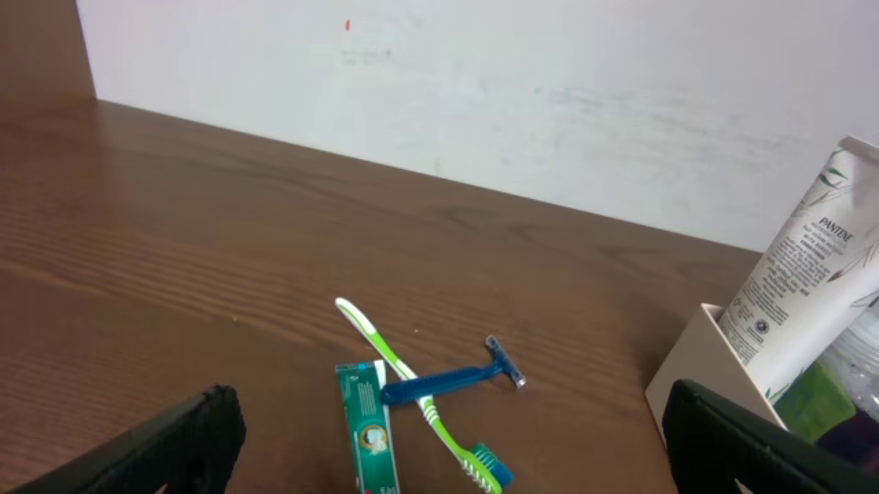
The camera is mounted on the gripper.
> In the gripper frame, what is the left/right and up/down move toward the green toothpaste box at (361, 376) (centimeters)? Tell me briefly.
It's 5 cm to the left and 13 cm down.
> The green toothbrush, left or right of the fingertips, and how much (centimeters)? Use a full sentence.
Compared with the fingertips, the green toothbrush sits off to the side by 2 cm to the right.
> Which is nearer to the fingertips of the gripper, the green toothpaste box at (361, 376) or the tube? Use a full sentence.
Of the green toothpaste box and the tube, the one the claw is nearest to is the green toothpaste box.
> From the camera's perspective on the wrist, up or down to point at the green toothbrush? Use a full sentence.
To be aimed dead at the green toothbrush, I should move in my camera view down.
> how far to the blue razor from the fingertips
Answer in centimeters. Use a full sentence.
From the end effector fingertips to the blue razor it is 20 cm.
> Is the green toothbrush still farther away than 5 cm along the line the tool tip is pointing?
Yes
